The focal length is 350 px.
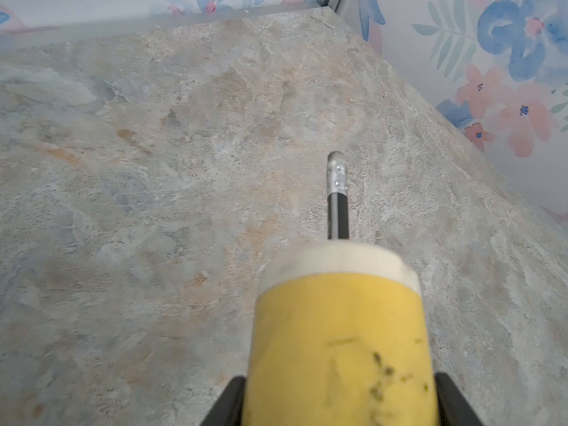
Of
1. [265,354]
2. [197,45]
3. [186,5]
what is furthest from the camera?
[186,5]

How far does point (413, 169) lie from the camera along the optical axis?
0.38m

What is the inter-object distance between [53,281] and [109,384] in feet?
0.21

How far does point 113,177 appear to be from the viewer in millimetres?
268

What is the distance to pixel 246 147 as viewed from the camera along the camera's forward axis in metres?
0.32

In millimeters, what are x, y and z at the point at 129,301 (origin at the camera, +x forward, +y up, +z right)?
(229, -48, -88)

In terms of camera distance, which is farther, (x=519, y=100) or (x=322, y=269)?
(x=519, y=100)

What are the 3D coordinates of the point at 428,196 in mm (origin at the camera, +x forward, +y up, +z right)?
(361, 17, 157)

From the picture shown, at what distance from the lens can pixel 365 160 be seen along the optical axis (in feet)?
1.19

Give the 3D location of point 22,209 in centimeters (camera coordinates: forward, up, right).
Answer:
(24.0, 0.3, -15.4)

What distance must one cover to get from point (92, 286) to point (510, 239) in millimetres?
391

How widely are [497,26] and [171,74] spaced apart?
15.86 inches

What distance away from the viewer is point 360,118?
395mm

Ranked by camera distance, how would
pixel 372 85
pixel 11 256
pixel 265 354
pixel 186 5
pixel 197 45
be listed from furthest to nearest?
pixel 372 85
pixel 186 5
pixel 197 45
pixel 11 256
pixel 265 354

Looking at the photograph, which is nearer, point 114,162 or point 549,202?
point 114,162

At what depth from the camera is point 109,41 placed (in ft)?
1.10

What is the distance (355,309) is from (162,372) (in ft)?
0.56

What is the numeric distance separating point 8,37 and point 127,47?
82 millimetres

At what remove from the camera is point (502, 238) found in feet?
1.19

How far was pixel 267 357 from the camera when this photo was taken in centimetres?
8.3

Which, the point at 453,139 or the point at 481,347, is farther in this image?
the point at 453,139

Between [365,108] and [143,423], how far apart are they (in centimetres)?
34.4

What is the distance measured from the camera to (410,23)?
49.4cm
